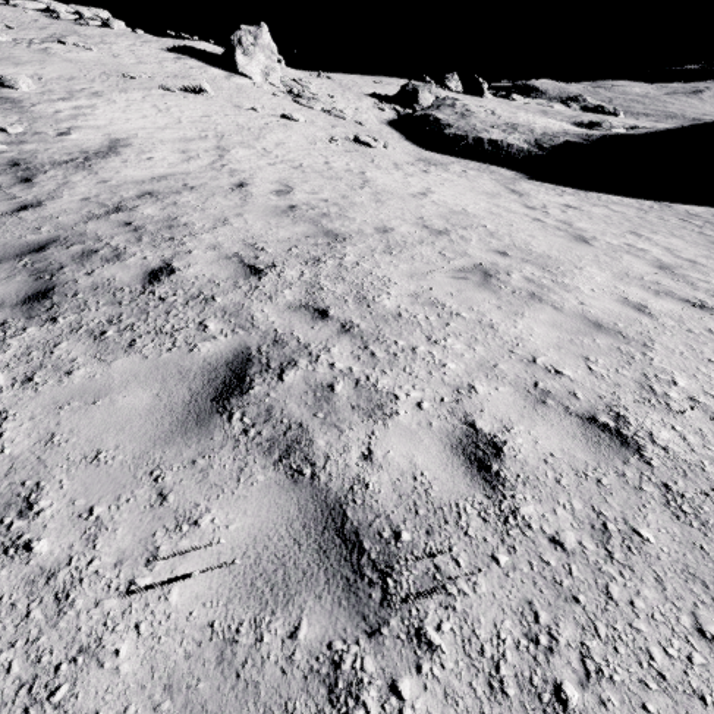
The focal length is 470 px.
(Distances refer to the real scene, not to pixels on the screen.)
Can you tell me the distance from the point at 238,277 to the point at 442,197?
8.31 m

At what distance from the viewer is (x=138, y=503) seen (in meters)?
2.65

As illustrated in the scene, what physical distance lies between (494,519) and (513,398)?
1.27 m

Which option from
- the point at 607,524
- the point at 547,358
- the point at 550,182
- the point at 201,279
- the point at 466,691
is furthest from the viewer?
the point at 550,182

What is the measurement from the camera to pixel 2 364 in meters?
3.73

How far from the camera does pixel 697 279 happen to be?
24.1ft

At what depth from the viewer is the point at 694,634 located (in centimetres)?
218

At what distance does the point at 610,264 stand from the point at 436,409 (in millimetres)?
5824

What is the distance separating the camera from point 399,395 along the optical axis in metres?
3.65

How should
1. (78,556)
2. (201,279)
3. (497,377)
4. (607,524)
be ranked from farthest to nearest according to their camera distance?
(201,279), (497,377), (607,524), (78,556)

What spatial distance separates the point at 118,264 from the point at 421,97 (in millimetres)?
37889

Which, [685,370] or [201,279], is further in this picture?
[201,279]

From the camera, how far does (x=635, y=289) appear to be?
6576 millimetres

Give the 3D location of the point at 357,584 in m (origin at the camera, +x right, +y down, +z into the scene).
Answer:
(0.00, 1.11, 2.31)

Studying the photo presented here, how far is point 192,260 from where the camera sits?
580 centimetres

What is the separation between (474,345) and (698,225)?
50.4ft

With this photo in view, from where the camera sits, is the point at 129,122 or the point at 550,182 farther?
the point at 550,182

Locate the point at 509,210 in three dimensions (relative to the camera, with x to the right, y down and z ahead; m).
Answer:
(3.93, -3.77, 11.89)

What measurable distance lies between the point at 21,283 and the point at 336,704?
5157 millimetres

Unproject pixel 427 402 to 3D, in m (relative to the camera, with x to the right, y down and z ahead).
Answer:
(0.54, 0.35, 3.59)

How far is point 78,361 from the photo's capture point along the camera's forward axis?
3810 millimetres

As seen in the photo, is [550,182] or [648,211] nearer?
[648,211]

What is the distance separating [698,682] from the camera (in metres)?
2.01
